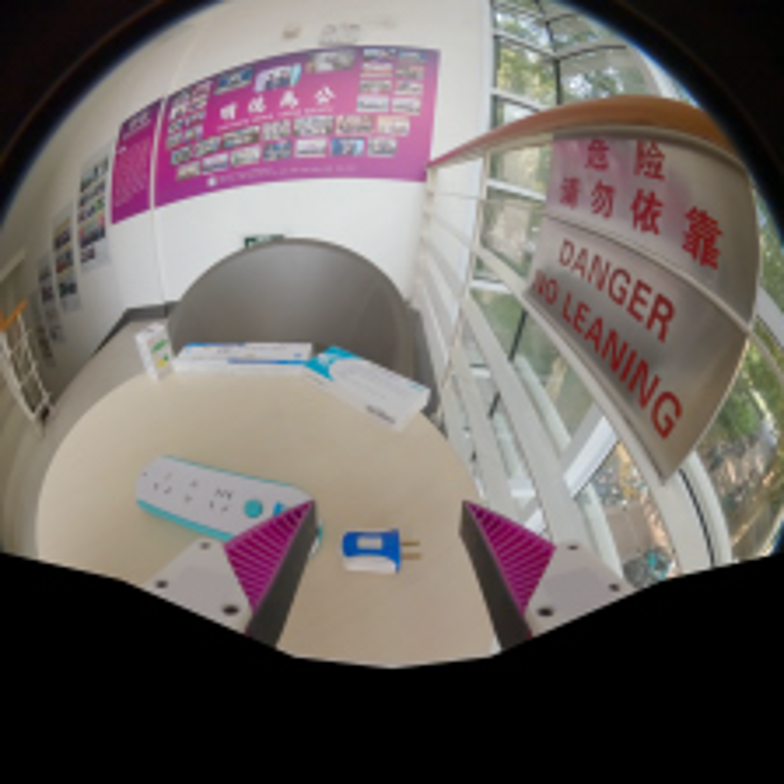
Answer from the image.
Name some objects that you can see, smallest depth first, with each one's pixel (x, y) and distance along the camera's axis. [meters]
1. white power strip: [211, 502]; 0.213 m
2. small white box: [155, 348]; 0.350 m
3. small white box: [393, 400]; 0.355 m
4. small white box: [246, 358]; 0.401 m
5. gray chair: [323, 295]; 0.964 m

